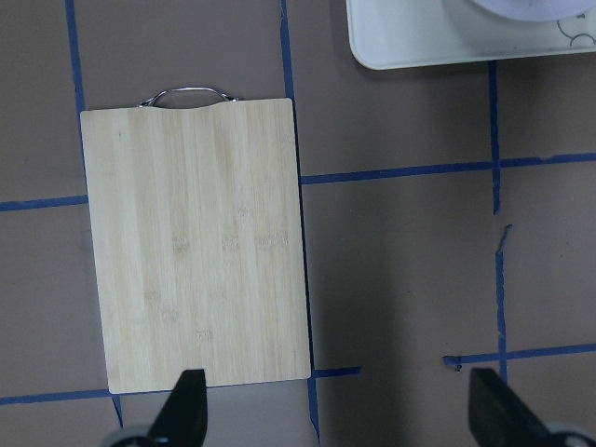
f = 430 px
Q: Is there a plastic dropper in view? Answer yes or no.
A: No
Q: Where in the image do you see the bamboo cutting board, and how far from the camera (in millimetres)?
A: column 195, row 242, 506 millimetres
